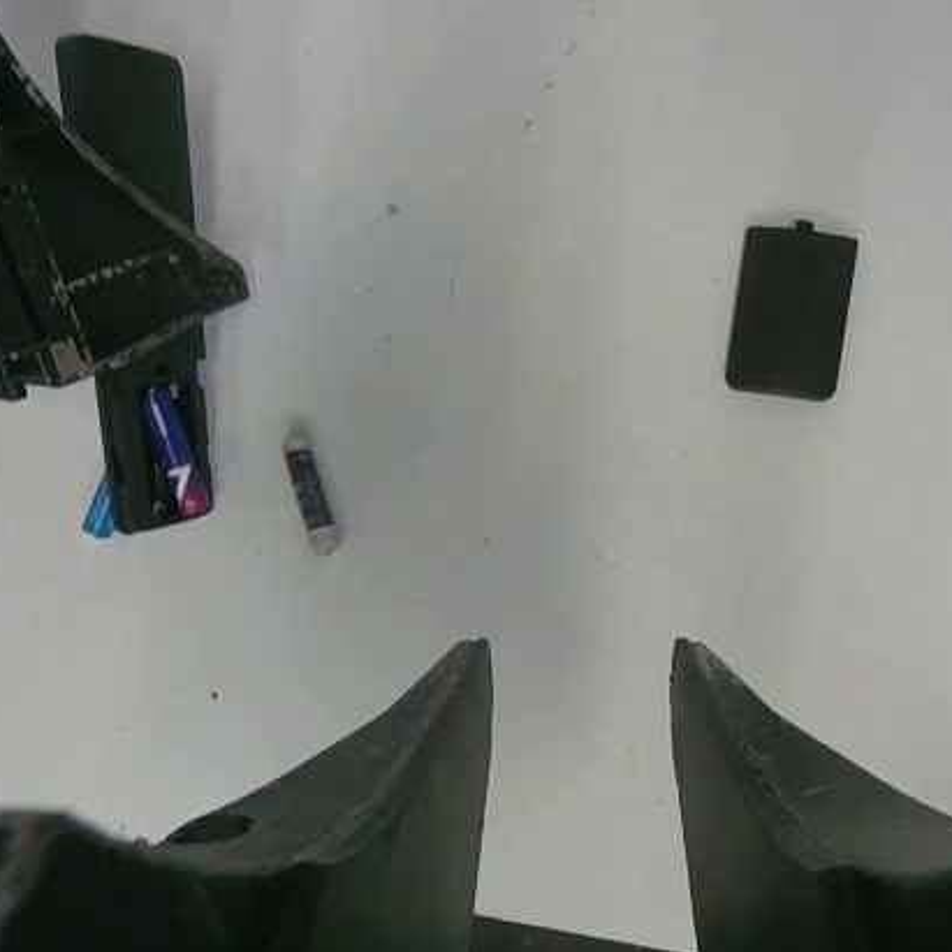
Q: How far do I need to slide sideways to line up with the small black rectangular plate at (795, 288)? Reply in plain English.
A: Roughly 7.3 centimeters right for the small black rectangular plate at (795, 288).
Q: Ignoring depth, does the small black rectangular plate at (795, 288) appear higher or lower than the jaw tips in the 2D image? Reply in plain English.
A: In the 2D image, the small black rectangular plate at (795, 288) appears higher than the jaw tips.
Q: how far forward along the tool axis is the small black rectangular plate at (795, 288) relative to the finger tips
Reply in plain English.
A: 18.9 centimeters forward.
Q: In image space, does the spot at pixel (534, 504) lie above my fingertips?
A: Yes.
